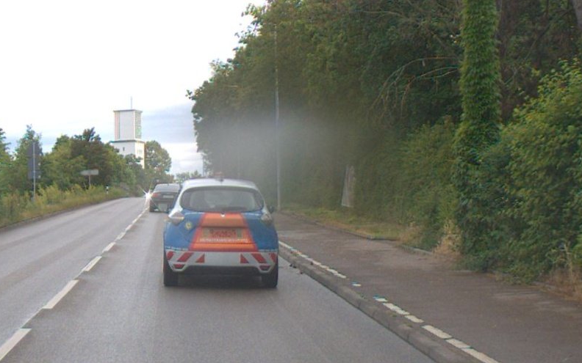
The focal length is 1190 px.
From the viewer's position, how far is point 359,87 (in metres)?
39.1

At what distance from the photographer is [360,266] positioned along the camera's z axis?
19988 millimetres

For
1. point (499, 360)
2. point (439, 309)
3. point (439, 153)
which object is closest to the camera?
point (499, 360)

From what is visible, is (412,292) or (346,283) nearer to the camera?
(412,292)

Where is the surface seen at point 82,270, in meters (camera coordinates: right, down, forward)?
(-3.54, 1.46, 19.98)

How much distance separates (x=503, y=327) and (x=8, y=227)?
27.5 metres

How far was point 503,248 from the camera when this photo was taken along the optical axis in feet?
59.6

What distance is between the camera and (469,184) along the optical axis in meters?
19.0

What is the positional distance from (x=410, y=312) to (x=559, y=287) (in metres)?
2.49

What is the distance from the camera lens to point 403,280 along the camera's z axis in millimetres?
17466

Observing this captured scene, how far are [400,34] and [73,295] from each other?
65.5 feet

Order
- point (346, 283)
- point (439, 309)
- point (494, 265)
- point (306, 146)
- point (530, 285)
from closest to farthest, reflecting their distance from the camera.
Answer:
point (439, 309) → point (530, 285) → point (346, 283) → point (494, 265) → point (306, 146)

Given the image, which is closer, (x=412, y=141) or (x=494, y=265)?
(x=494, y=265)

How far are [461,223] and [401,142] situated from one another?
16.2 meters

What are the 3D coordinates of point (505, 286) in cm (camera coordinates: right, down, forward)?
(282, 132, 1598)

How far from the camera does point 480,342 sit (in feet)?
35.6

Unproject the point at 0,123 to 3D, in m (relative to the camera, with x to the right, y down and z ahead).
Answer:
(-9.75, -1.87, 39.22)

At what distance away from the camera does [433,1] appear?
3487cm

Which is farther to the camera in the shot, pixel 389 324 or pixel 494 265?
pixel 494 265

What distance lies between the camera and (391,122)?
35999 mm

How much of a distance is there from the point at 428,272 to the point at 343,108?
79.0ft

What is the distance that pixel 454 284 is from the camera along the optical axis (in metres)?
16.5

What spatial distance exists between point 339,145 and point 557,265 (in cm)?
3145
